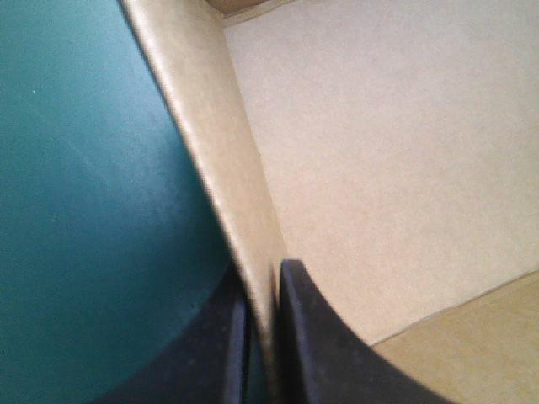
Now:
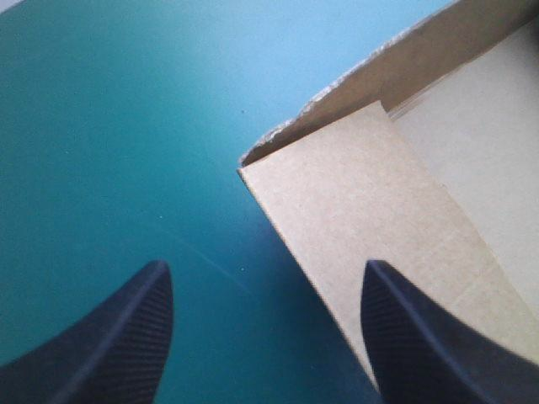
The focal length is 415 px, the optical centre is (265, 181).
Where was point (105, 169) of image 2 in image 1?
out of view
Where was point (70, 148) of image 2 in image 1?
out of view
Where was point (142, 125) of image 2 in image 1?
out of view
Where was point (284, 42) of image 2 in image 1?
out of view
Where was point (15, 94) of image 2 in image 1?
out of view
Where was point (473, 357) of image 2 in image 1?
on the gripper
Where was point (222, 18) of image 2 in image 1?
out of view
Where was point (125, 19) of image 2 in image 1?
out of view
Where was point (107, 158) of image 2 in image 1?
out of view
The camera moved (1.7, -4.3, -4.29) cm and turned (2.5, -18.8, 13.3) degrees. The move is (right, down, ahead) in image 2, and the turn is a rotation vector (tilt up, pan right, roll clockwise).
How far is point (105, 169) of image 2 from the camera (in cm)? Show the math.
In image 1: out of view, so can't triangulate
Depth ≈ 33.0 cm
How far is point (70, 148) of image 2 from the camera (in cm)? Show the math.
In image 1: out of view, so can't triangulate
Depth ≈ 33.7 cm
